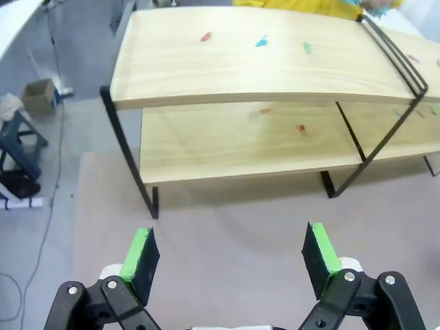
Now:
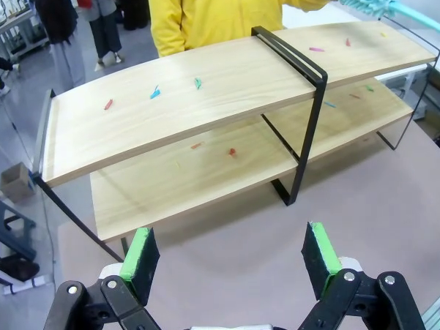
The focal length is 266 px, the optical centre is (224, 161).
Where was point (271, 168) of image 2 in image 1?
[337, 157]
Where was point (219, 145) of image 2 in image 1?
[288, 117]
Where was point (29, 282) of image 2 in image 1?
[26, 200]
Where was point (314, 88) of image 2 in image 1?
[413, 96]
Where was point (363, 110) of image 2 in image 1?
[425, 130]
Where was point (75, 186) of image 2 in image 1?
[99, 116]
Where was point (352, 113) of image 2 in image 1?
[415, 130]
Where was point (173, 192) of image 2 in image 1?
[234, 152]
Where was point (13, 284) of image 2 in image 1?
[9, 199]
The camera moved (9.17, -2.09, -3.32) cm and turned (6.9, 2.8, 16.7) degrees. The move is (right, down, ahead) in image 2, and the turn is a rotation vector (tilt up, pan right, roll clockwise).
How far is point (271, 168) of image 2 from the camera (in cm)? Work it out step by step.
In image 1: (337, 157)
Lens distortion: too large to triangulate
Estimated depth ≈ 50.1 cm
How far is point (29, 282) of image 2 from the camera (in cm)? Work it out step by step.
In image 1: (26, 200)
Lens distortion: too large to triangulate
Estimated depth ≈ 130.6 cm
